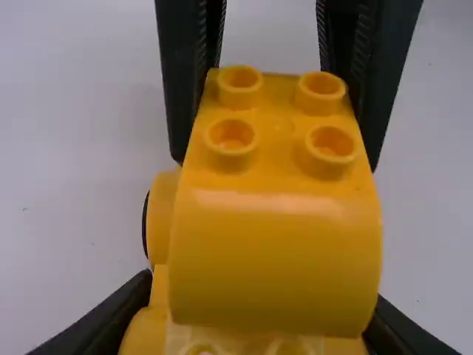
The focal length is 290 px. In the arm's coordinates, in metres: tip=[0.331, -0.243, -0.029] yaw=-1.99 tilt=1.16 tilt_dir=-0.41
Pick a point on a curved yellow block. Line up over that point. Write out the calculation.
Curved yellow block: pixel (273, 259)
Spot straight below the gripper: (244, 285)
Gap right in the picture ≈ 0.006 m
Gap up in the picture ≈ -0.015 m, after correcting for the viewing angle (in raw pixels, the point is above the landing spot)
Picture right, in the arm's axes = (cos(yaw), sin(yaw)) = (cos(-1.99), sin(-1.99)) = (-0.407, -0.913)
Picture up, in the arm's axes = (-sin(yaw), cos(yaw)) = (0.913, -0.407)
Move = gap right × picture right + gap up × picture up = 0.006 × (-0.407, -0.913) + (-0.015) × (0.913, -0.407) = (-0.016, 0.001) m
New position = tip + move = (0.331, -0.243) + (-0.016, 0.001) = (0.315, -0.242) m
Length of the move = √((-0.016)² + 0.001²) = 0.016 m
Already lined up (within 0.02 m)? 0.016 < 0.02, so yes
